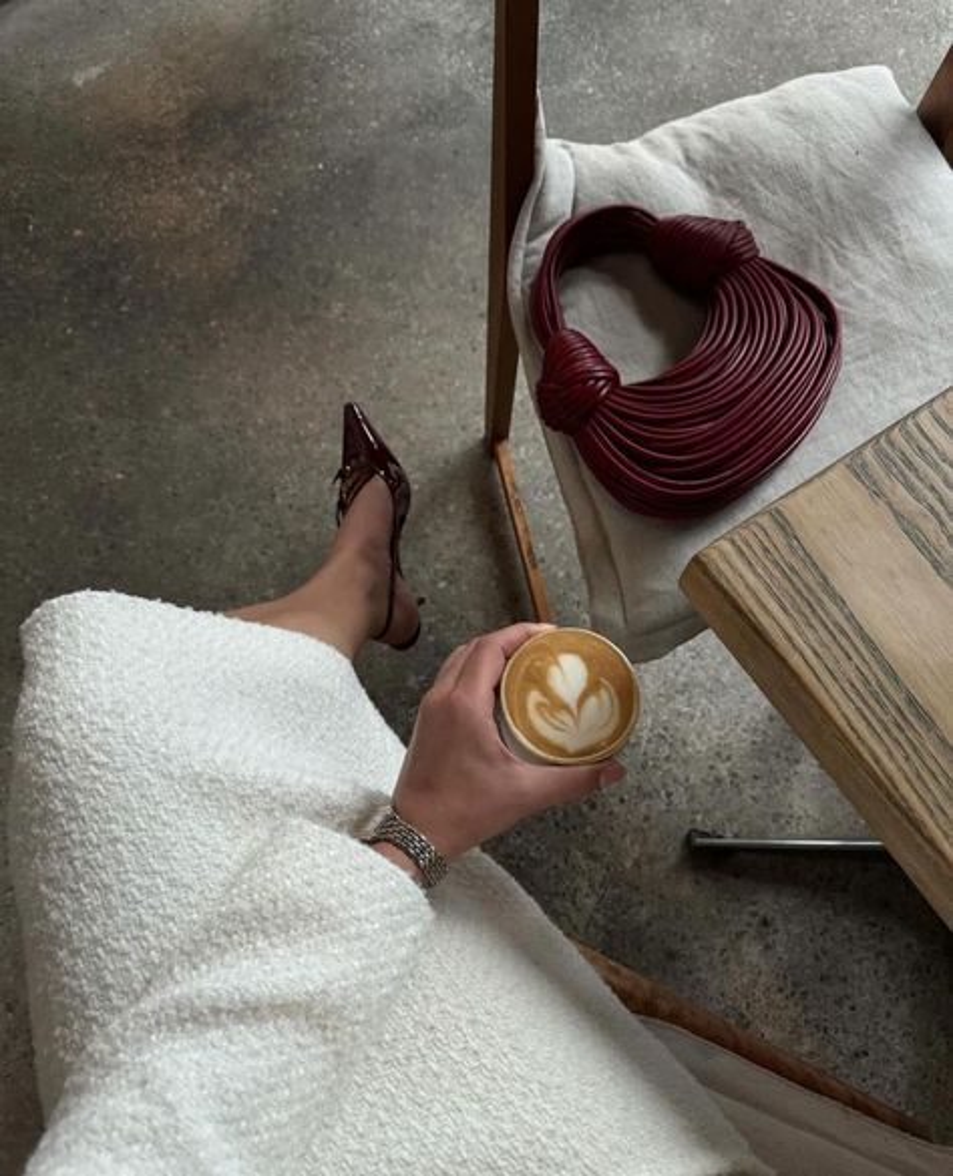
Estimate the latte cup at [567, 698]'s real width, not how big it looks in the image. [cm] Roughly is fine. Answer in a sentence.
Edge to edge, the latte cup at [567, 698] spans 8 centimeters.

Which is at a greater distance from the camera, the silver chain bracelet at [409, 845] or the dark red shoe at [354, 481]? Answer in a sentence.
For the silver chain bracelet at [409, 845] versus the dark red shoe at [354, 481], the deeper object is the dark red shoe.

